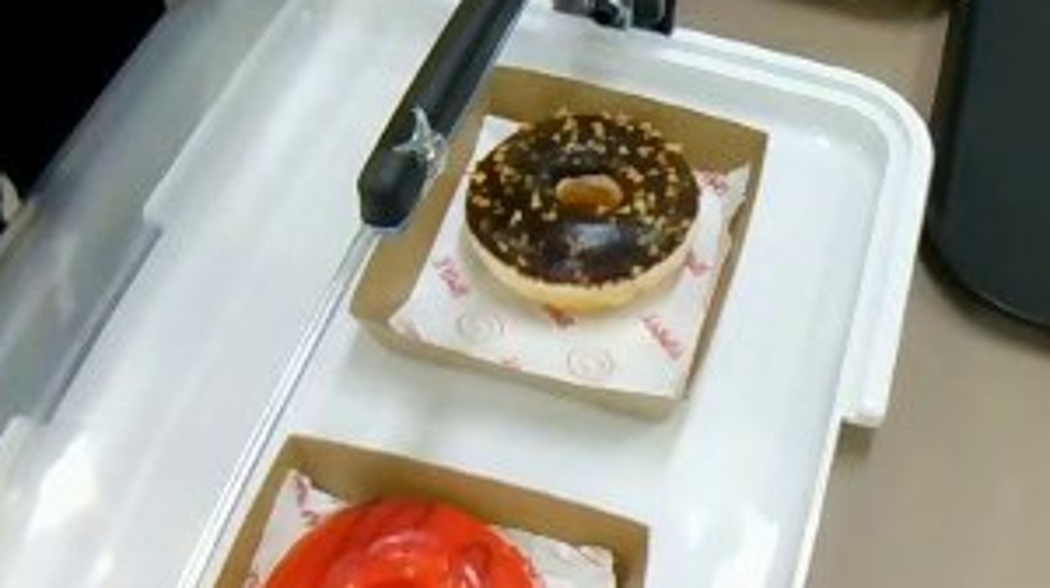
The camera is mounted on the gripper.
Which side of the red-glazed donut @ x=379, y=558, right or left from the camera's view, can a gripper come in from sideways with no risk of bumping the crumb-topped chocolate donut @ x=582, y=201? left
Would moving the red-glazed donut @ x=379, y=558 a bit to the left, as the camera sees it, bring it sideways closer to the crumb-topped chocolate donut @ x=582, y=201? no
